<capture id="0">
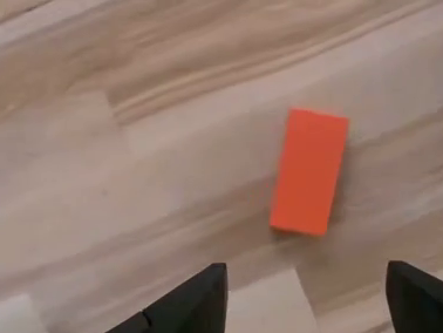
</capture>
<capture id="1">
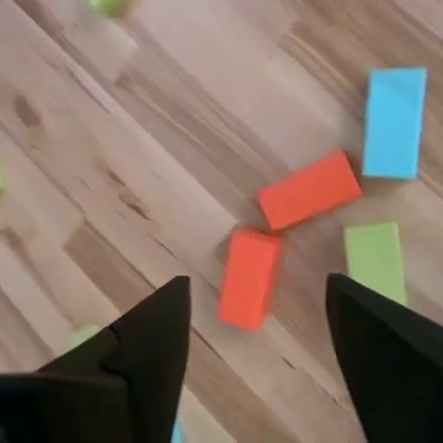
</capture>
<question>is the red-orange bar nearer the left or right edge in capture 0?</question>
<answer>right</answer>
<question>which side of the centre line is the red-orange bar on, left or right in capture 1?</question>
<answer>right</answer>
